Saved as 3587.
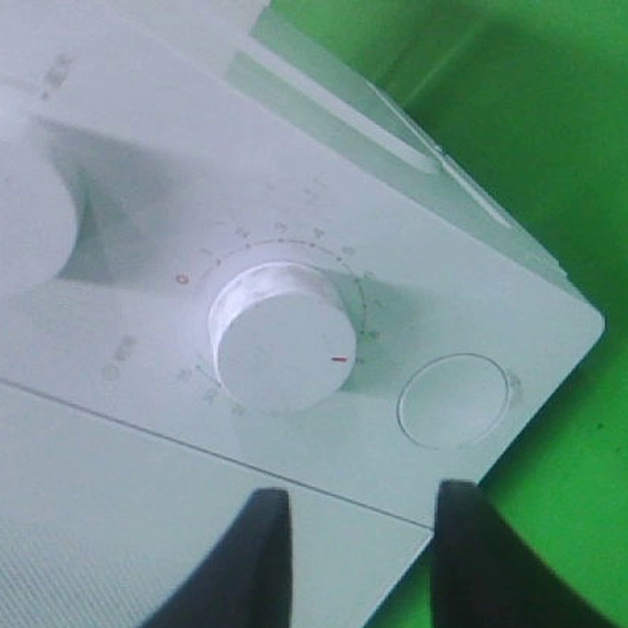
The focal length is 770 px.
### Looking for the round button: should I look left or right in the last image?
right

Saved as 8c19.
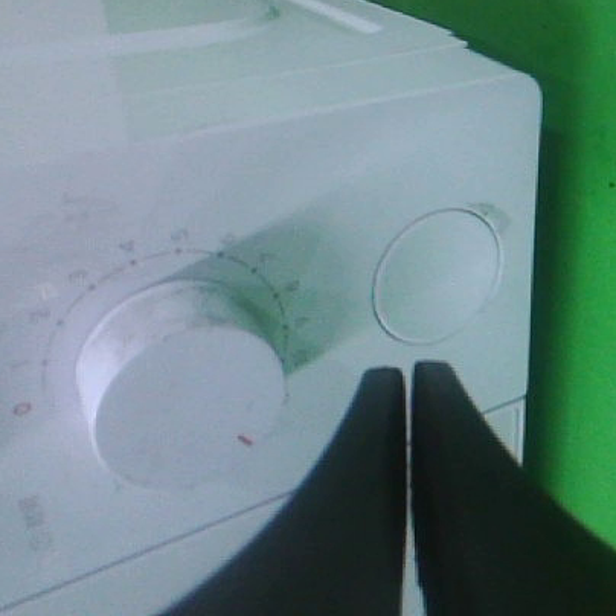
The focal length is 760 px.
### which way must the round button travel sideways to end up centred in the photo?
left

